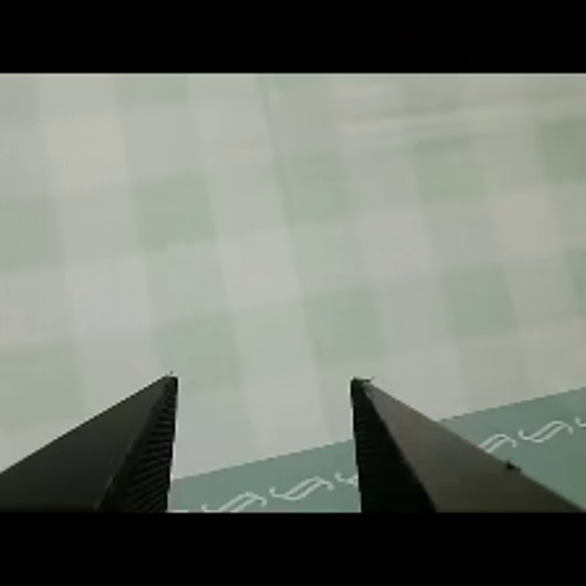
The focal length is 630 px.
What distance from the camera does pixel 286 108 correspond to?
1.169 ft

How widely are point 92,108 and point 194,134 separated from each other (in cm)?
5.6

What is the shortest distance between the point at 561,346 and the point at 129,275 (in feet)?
0.80

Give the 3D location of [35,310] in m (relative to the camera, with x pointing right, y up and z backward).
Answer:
(-0.121, -0.003, -0.319)

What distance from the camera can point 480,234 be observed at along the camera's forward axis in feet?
1.19

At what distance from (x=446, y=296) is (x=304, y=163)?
10.9 cm

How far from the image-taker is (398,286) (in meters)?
0.35

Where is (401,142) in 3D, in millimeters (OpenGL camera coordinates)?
(74, 93, -364)

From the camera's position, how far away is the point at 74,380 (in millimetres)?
316

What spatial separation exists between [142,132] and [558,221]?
0.807ft

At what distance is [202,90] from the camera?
350 millimetres

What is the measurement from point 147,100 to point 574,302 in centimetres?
26.8

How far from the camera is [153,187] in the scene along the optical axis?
0.34 m

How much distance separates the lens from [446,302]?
35.3 centimetres

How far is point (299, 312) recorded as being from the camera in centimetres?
33.9

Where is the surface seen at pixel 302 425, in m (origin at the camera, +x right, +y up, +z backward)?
(0.015, -0.064, -0.329)

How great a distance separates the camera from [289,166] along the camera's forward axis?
1.153 ft

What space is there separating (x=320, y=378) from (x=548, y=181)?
0.18 meters
